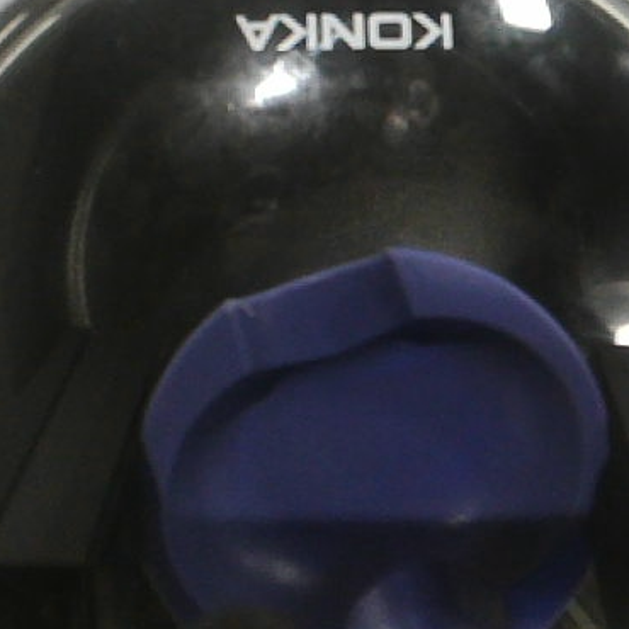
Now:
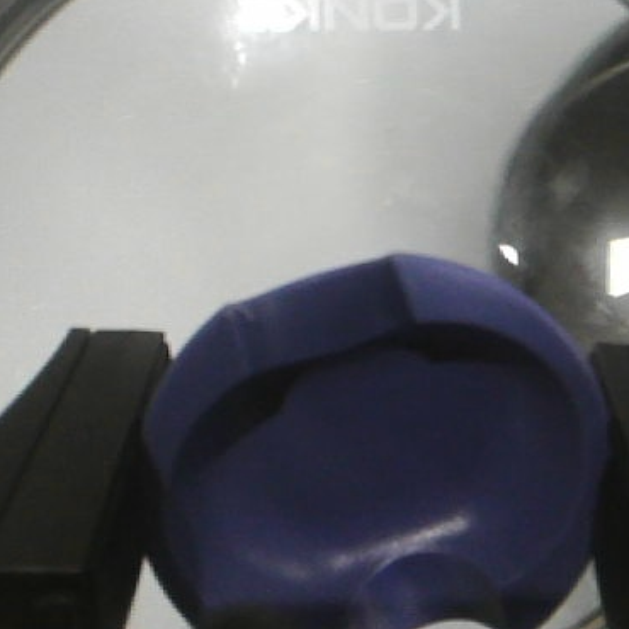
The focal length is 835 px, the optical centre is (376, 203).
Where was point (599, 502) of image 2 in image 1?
on the gripper
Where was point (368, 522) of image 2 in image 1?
moved
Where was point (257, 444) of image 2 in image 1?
moved
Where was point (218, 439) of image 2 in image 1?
on the gripper
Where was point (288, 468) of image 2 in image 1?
moved
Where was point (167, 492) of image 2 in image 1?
on the gripper
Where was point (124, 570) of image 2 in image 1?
on the gripper
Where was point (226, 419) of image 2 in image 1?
on the gripper
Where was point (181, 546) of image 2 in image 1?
on the gripper
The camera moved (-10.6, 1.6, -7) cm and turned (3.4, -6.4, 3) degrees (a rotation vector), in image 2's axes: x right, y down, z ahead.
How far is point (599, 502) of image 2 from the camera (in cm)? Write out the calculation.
In image 1: it moves with the camera, so can't triangulate
Depth ≈ 9.9 cm
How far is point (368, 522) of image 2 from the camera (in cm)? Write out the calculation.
In image 1: it moved, so can't triangulate
Depth ≈ 10.1 cm
